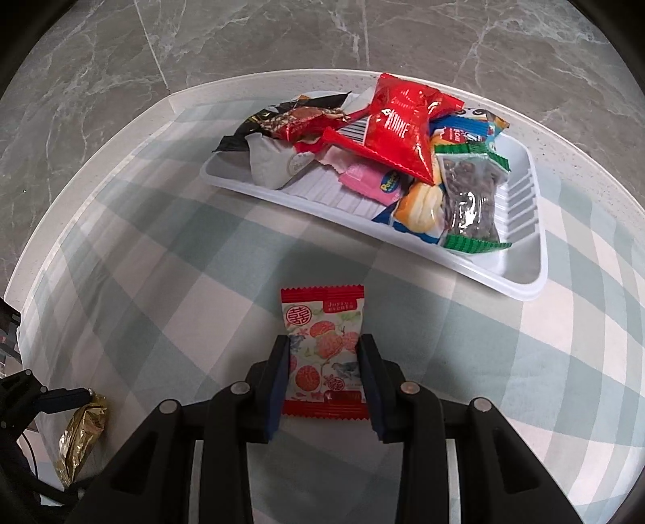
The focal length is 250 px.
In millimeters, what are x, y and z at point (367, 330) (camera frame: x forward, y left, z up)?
(131, -25, -30)

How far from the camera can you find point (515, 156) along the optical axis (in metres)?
0.168

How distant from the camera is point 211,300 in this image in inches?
5.98

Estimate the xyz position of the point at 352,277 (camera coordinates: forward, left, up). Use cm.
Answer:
(14.7, -1.8, -0.1)

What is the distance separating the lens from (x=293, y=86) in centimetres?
26.3

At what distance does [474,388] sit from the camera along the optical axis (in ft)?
0.344

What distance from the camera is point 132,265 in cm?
18.2

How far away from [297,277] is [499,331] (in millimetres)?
132

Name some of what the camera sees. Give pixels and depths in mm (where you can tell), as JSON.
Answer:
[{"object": "gold packet", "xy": [81, 435]}, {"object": "white tray", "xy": [520, 288], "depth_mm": 99}, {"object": "red-and-white candy packet", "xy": [323, 319], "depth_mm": 112}, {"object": "big red bag", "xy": [403, 125], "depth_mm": 123}]

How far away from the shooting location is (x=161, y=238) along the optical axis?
19.0 cm

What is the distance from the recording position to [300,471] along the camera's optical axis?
0.312 ft

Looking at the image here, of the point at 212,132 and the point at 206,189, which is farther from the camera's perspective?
the point at 212,132

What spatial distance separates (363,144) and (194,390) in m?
0.183

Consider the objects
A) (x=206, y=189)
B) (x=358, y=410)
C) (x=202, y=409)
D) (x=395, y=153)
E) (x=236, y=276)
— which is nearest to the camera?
(x=202, y=409)

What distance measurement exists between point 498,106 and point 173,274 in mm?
353

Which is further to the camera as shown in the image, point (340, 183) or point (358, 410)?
point (340, 183)

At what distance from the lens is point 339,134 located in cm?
13.9

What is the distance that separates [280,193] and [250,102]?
281mm
